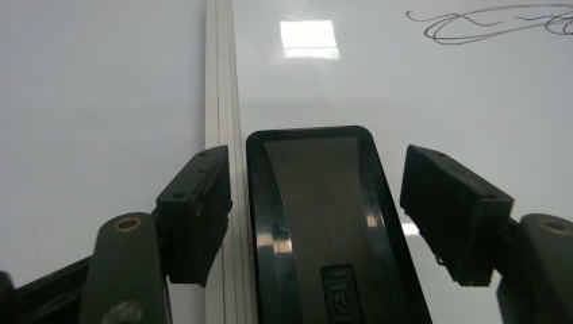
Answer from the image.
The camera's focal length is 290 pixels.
Q: What's the straight distance from the spot at pixel x=496, y=124 over to the black eraser at x=318, y=223?
Options: 0.35 m | 0.14 m | 0.22 m | 0.09 m
A: 0.14 m
Q: What's the straight distance from the spot at pixel x=323, y=308 over to the spot at pixel x=212, y=53?
Options: 0.03 m | 0.07 m | 0.14 m
A: 0.14 m
Q: What's the straight distance from the spot at pixel x=166, y=181 over to the spot at pixel x=411, y=161?
Options: 0.21 m | 0.11 m
A: 0.11 m
Q: What's the straight distance from the spot at pixel x=164, y=115 over to the spot at pixel x=410, y=182?
Options: 0.27 m | 0.13 m | 0.57 m
A: 0.13 m
